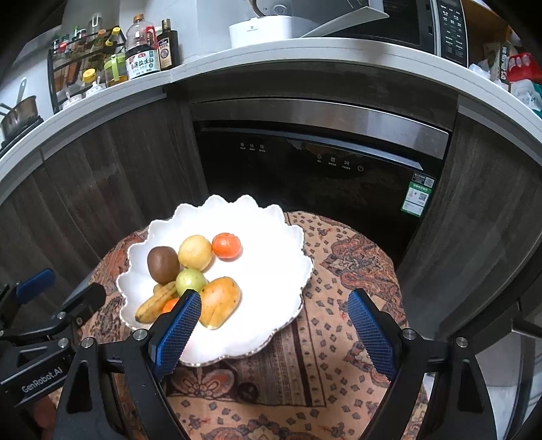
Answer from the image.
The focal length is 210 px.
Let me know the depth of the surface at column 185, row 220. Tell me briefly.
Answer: Along the camera's viewing axis, the surface at column 185, row 220 is 358 millimetres out.
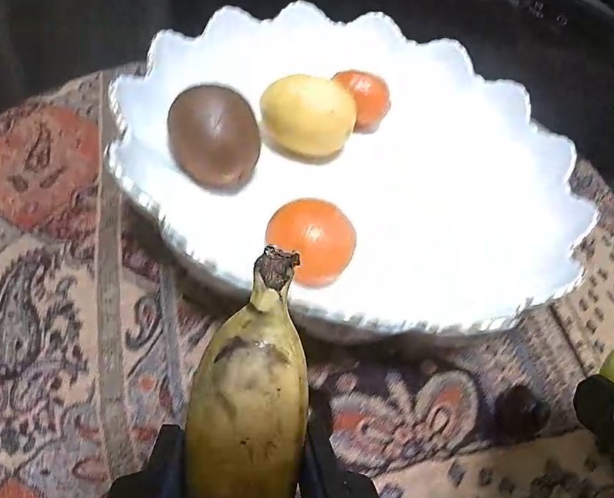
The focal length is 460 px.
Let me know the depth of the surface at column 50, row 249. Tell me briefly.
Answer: Along the camera's viewing axis, the surface at column 50, row 249 is 232 millimetres out.
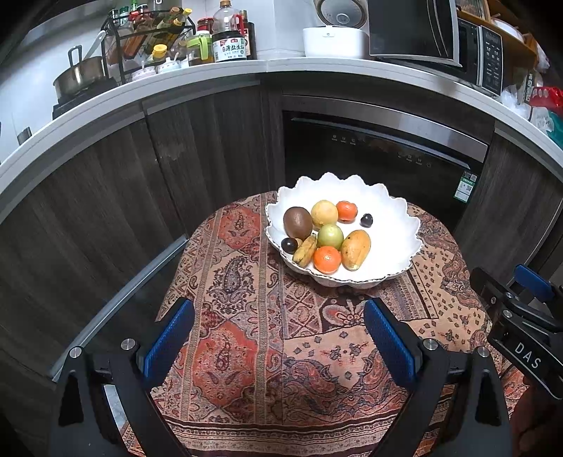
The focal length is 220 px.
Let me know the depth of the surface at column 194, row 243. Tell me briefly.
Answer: Along the camera's viewing axis, the surface at column 194, row 243 is 432 millimetres out.
